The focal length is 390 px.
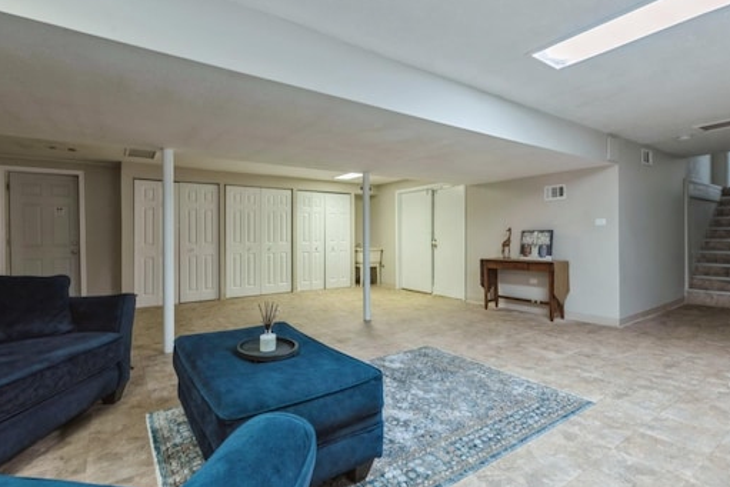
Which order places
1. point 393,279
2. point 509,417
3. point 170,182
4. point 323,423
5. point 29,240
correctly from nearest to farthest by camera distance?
point 323,423 < point 509,417 < point 170,182 < point 29,240 < point 393,279

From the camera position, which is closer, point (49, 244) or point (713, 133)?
point (713, 133)

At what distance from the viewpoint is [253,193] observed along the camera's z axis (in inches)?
287

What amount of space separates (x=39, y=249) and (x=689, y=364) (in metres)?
8.00

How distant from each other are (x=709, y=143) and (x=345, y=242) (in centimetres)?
626

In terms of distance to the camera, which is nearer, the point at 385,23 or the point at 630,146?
the point at 385,23

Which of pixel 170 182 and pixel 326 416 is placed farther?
pixel 170 182

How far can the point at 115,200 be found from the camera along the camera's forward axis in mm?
6361

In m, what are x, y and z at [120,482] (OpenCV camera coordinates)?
(-1.12, 1.10, 1.97)

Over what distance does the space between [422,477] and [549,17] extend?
244 centimetres

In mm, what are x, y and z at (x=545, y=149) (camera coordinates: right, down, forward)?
(1812, -948, 3711)

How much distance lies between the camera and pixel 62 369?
2.31 meters

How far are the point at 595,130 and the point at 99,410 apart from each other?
5141 millimetres

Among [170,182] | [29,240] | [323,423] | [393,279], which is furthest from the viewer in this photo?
[393,279]

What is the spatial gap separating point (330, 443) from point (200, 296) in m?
5.77

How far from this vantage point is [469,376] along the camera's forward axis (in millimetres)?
3109

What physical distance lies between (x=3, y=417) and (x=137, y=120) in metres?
2.05

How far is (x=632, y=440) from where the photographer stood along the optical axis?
2092 millimetres

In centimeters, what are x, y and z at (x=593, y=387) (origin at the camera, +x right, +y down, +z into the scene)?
(172, 107, 282)

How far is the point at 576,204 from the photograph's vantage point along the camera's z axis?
16.5 ft

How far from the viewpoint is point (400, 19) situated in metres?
2.05

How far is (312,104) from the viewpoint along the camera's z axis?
257 cm

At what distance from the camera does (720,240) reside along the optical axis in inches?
250
